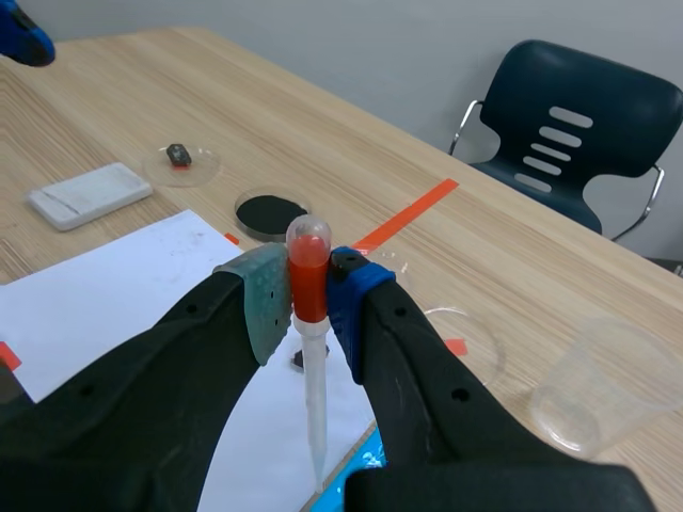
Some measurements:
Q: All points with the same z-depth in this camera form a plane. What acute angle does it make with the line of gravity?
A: about 43°
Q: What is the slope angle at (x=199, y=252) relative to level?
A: about 1°
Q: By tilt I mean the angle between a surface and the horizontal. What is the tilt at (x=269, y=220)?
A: about 3°
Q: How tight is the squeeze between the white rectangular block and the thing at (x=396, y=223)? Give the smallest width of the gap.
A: about 23.2 centimetres
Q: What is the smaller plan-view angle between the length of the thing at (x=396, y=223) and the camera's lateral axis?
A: about 50°
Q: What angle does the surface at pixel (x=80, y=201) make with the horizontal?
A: about 3°
